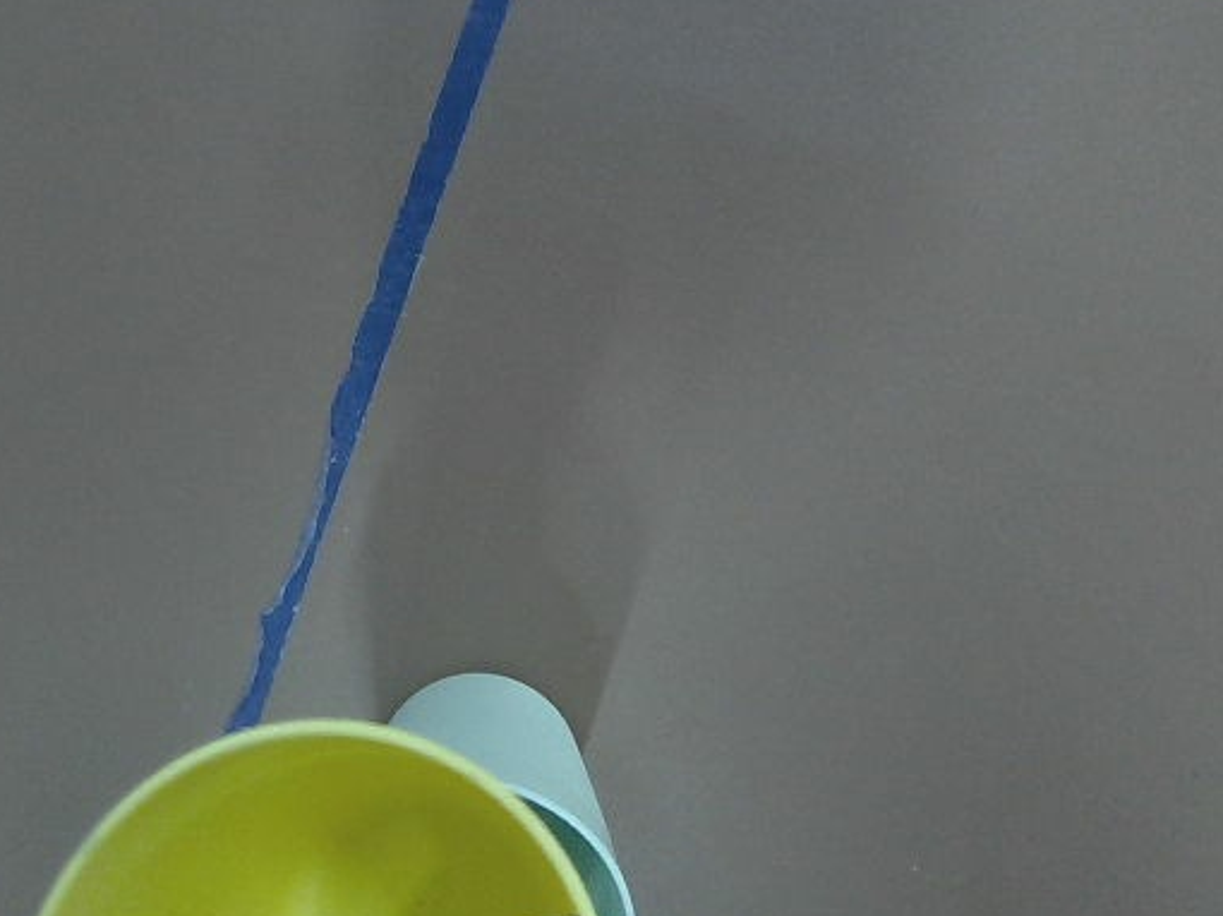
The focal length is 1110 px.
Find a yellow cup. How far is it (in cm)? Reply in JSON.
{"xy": [320, 840], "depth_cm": 21.5}
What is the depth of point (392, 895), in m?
0.224
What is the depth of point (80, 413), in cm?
31.7
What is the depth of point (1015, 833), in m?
0.327
